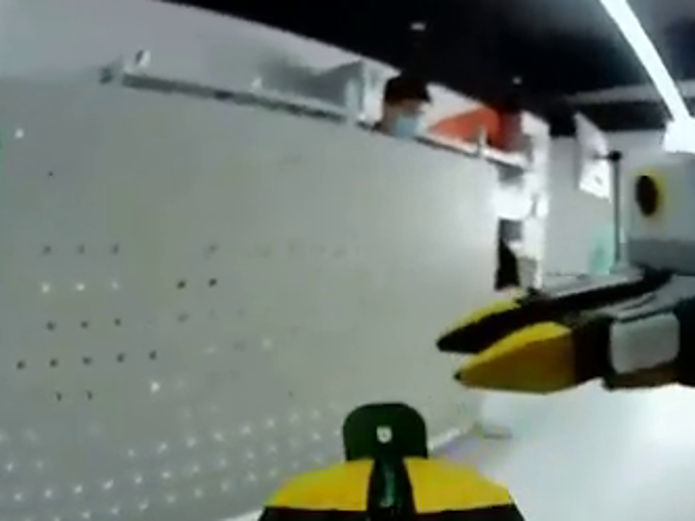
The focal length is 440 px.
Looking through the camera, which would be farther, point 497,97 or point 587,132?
point 497,97

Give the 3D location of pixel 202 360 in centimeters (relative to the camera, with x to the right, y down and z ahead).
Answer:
(-11.4, 7.8, 32.9)

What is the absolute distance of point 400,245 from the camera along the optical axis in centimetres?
46.1

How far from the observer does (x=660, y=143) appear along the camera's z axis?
431.3 cm

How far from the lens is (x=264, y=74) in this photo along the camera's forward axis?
2823 millimetres

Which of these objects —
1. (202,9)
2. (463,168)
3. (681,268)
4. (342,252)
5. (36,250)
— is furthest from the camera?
(202,9)

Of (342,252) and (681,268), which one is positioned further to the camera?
(342,252)

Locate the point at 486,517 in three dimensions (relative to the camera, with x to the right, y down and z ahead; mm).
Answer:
(26, 50, 73)

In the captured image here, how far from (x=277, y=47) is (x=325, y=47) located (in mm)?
419

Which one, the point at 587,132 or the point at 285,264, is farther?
the point at 587,132

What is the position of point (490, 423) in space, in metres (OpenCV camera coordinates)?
(0.201, 0.234, 0.582)

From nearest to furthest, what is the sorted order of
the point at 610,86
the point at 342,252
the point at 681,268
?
1. the point at 681,268
2. the point at 342,252
3. the point at 610,86

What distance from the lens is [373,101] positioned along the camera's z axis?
2979 millimetres

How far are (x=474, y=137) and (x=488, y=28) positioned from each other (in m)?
1.263

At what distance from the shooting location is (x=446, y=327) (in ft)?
1.715

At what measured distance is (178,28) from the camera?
242.9cm

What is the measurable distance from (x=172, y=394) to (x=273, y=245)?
146mm

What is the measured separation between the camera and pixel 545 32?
3.128m

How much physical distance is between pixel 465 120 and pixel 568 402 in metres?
3.918

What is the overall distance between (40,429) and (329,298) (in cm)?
27.4

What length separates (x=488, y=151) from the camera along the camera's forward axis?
12.990 feet

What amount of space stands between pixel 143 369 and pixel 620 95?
5142 millimetres

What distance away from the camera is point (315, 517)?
0.258 ft
